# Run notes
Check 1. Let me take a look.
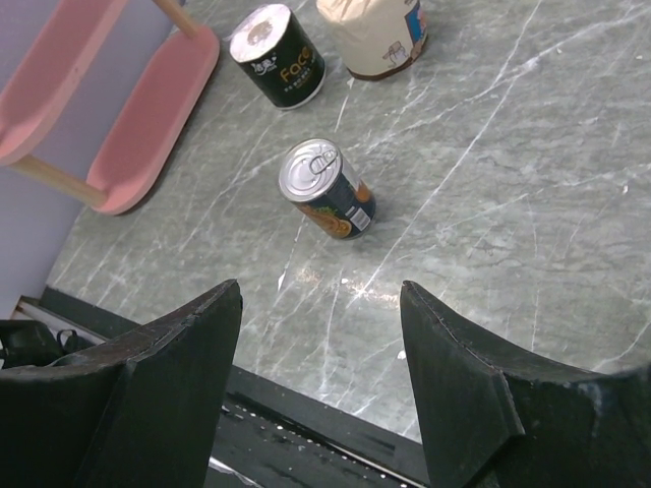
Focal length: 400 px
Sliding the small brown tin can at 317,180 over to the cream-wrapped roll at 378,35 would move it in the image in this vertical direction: up.
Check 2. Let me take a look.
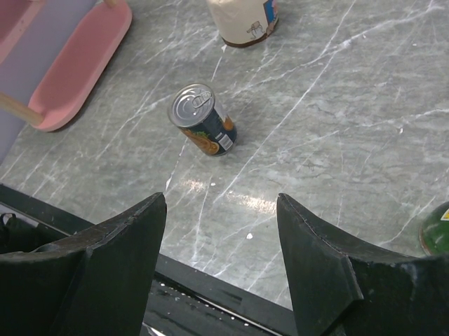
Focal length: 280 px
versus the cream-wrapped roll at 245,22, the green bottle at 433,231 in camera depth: closer
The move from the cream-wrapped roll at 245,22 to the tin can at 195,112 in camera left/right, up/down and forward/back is 3.0 in left, 7.2 in down and 4.0 in back.
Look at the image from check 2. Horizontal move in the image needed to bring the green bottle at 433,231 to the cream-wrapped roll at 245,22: left.
